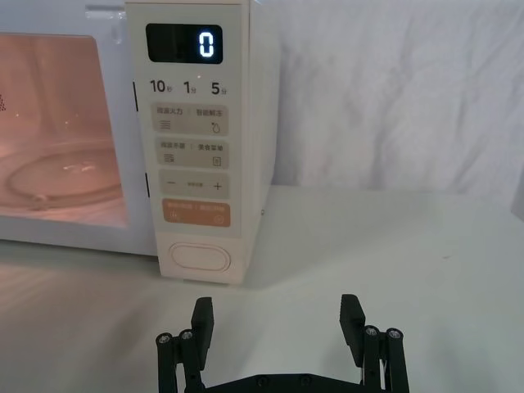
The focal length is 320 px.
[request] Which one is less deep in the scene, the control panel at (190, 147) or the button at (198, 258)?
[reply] The control panel
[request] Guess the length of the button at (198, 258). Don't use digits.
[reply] Six centimetres
